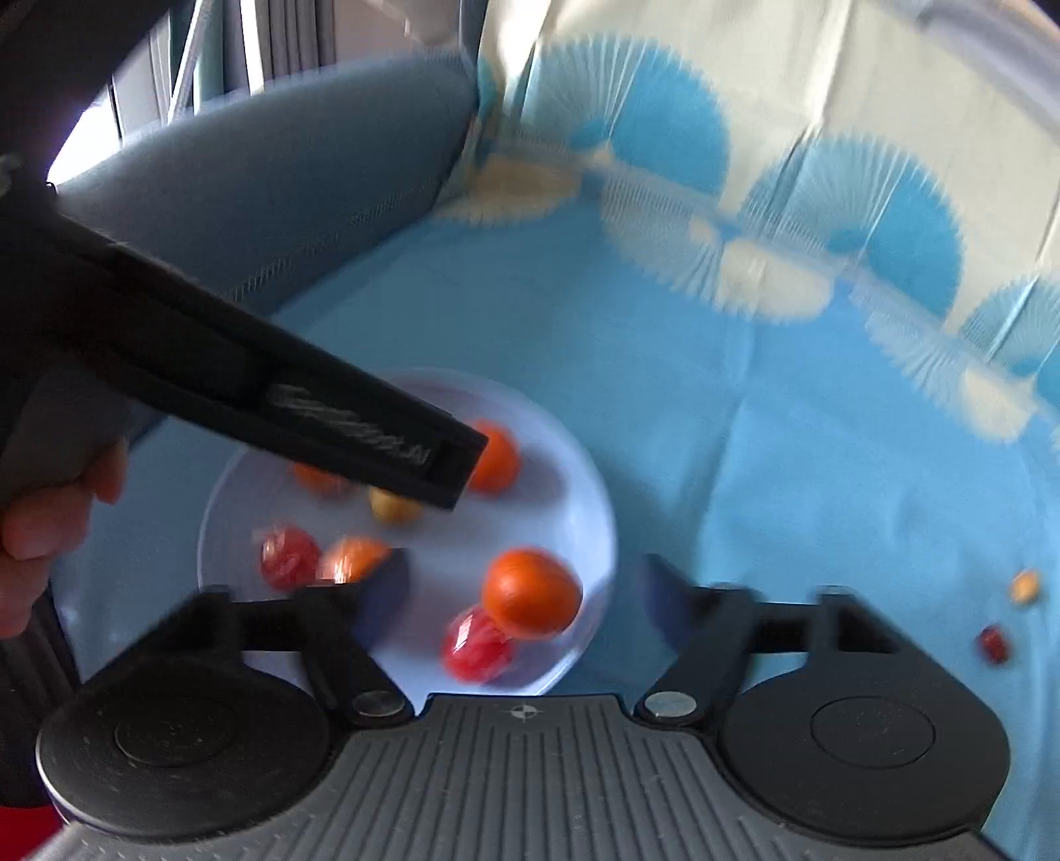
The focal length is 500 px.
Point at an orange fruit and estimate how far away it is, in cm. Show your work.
Location: (495, 473)
Edges: (493, 494), (498, 423)
Span in the image = √((498 − 493)² + (494 − 423)²) = 71 px
Real span ≈ 3.6 cm
Distance from the camera = focal length × real span / span in the image = 500 × 3.6 / 71 = 25.4 cm
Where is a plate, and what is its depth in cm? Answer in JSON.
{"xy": [557, 506], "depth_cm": 24.5}
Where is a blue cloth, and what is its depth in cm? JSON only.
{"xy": [774, 458], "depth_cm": 28.9}
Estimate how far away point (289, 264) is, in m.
0.33
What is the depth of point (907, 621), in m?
0.21
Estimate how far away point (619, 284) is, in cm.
39.9
